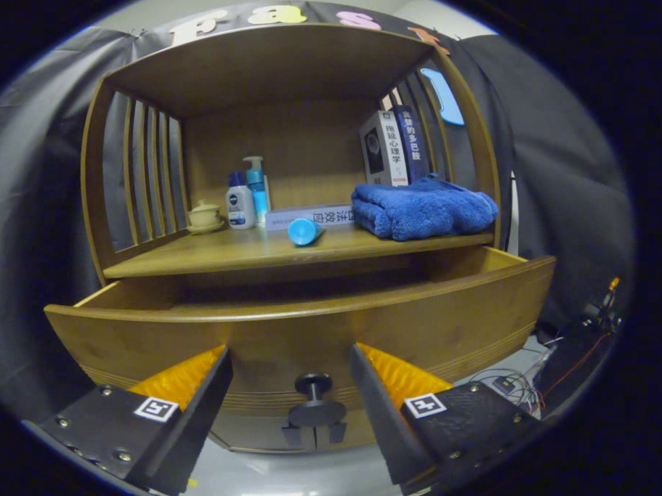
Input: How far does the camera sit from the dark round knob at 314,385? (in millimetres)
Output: 131 millimetres
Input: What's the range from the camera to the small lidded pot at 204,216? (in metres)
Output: 0.443 metres
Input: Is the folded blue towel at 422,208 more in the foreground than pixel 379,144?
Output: yes
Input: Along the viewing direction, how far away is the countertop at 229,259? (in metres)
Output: 0.232 metres
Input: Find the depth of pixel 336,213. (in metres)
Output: 0.418 metres
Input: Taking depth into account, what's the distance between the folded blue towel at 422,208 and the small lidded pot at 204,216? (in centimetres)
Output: 41.4 centimetres
